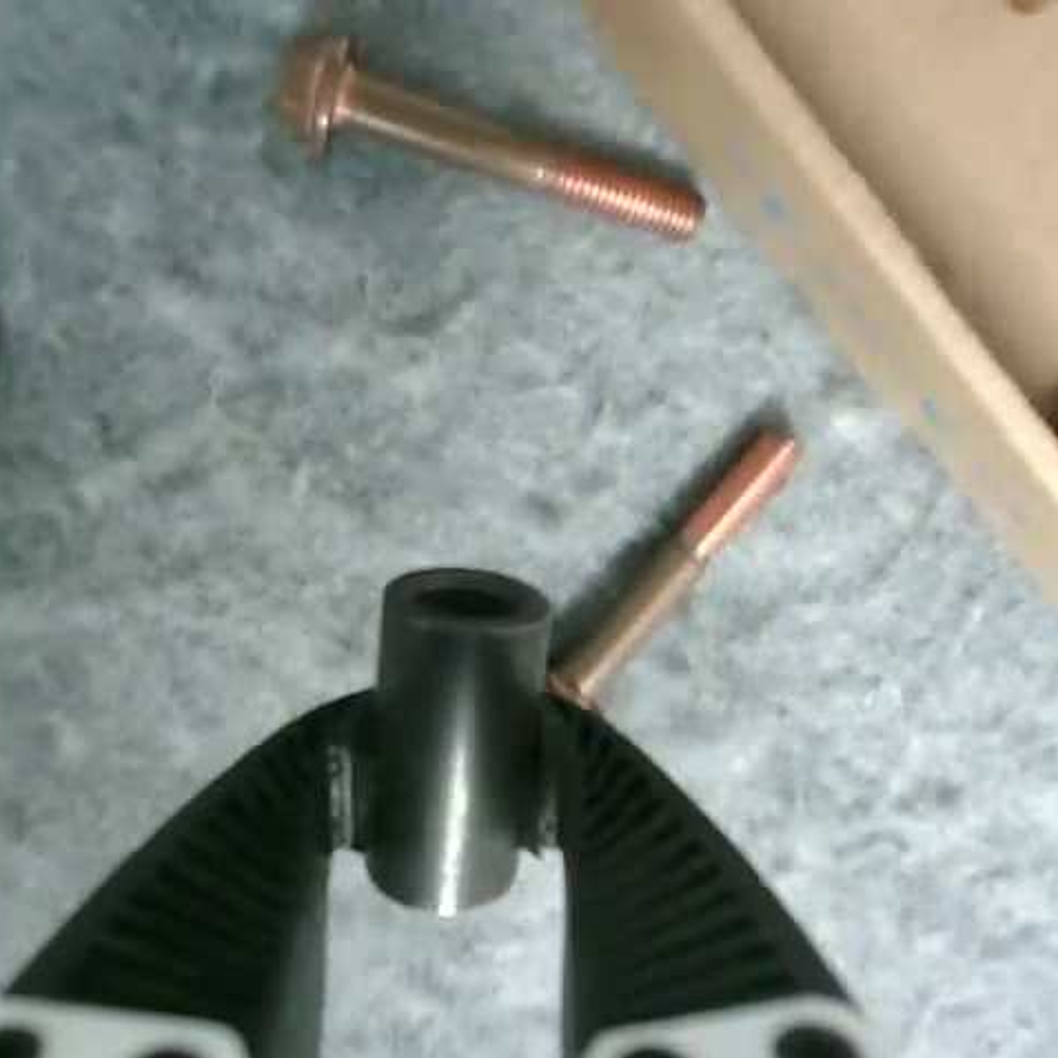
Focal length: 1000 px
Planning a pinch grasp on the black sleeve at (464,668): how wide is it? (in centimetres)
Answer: 2.3 cm
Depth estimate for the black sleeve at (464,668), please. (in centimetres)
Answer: 10.7 cm
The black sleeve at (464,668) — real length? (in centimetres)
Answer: 4.0 cm
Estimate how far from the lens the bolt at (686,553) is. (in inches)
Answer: 7.6 in
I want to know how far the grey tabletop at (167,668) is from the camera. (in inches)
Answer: 8.1 in
